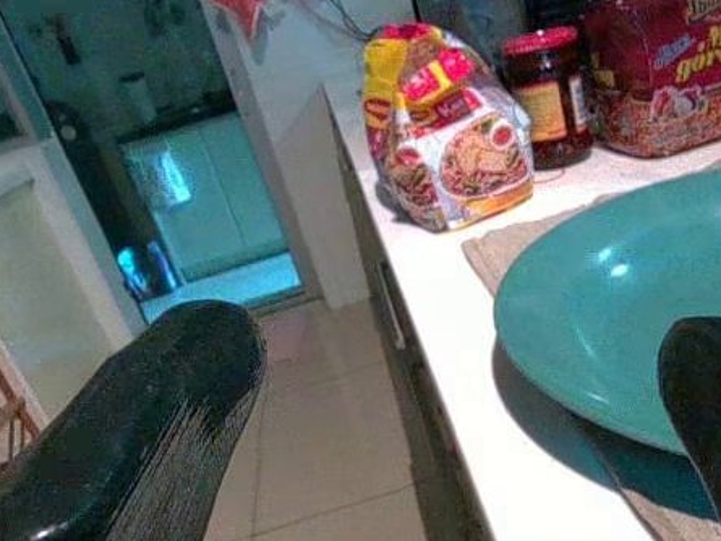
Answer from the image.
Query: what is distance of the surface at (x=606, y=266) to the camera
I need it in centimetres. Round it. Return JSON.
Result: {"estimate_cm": 30}
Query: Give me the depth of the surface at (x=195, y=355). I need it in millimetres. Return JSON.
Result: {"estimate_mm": 82}
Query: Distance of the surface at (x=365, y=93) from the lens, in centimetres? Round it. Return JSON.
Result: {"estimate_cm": 53}
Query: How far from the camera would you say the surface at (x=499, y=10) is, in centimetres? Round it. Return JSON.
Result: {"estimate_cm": 53}
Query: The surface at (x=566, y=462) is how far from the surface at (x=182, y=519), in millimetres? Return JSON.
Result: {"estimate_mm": 171}
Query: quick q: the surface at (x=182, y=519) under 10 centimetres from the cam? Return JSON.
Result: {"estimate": true}
